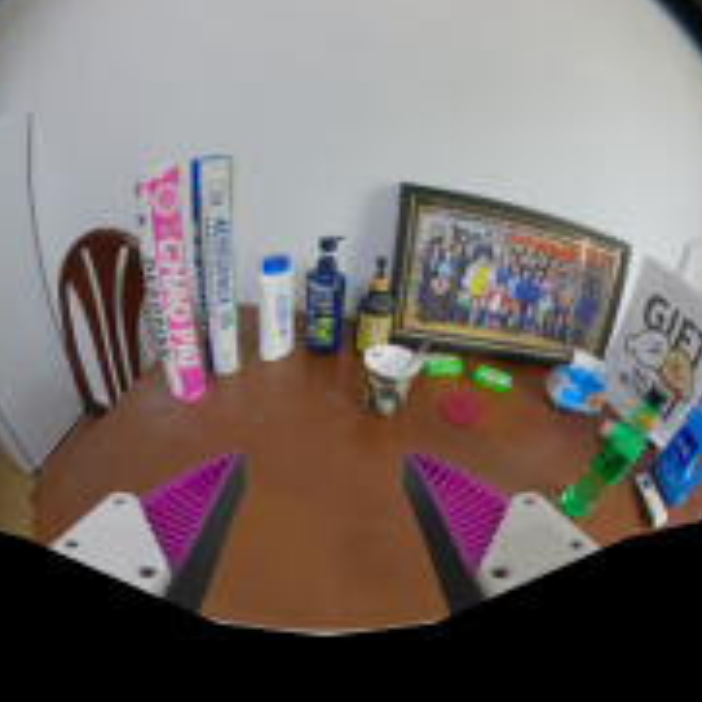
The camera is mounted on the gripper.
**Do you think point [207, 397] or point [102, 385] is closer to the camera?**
Point [207, 397].

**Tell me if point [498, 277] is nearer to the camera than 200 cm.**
Yep.

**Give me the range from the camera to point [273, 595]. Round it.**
31 cm.

